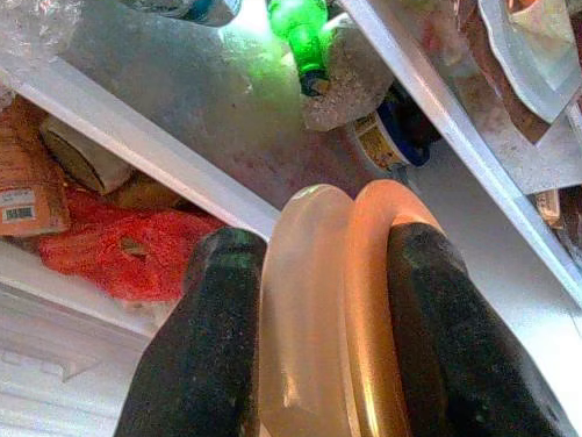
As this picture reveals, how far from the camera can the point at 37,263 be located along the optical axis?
0.419m

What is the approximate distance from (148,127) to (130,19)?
9.1 centimetres

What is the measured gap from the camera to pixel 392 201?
109 mm

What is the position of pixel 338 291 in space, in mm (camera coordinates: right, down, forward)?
(8, 12, 79)

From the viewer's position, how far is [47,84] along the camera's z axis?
0.802ft

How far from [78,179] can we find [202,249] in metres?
0.371

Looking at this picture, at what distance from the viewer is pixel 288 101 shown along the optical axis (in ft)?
1.574

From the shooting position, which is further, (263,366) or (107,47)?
(107,47)

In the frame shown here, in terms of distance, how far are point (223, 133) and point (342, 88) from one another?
179mm

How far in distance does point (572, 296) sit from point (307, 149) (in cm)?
26.4

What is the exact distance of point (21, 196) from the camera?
0.371m

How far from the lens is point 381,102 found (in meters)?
0.548

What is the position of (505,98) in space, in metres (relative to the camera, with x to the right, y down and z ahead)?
(0.081, -0.045, 0.181)

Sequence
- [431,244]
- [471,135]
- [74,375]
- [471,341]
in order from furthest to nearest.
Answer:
[74,375] → [471,135] → [431,244] → [471,341]

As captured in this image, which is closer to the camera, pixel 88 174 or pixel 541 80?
pixel 541 80

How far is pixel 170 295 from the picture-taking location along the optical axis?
42.4 centimetres

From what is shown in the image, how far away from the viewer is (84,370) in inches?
23.02

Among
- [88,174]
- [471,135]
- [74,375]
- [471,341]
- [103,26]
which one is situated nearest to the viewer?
[471,341]

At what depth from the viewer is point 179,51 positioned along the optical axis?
0.363m

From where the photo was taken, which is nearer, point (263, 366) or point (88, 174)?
point (263, 366)

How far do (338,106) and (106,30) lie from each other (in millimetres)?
256

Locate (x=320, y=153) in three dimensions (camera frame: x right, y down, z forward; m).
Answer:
(0.029, -0.065, 0.483)

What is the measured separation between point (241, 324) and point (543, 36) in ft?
0.600
